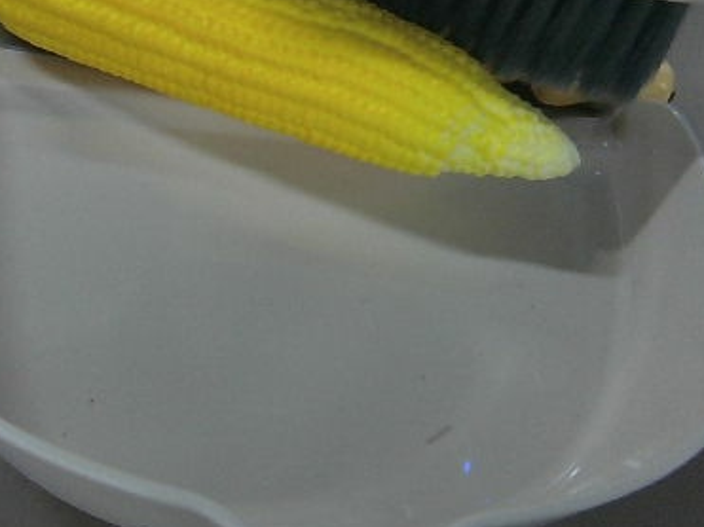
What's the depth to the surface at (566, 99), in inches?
10.1

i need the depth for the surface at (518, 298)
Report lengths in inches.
10.8

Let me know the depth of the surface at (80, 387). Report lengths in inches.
9.5

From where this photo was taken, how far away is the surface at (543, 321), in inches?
10.7

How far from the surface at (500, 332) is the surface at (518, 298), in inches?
0.5

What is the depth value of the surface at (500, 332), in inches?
10.5

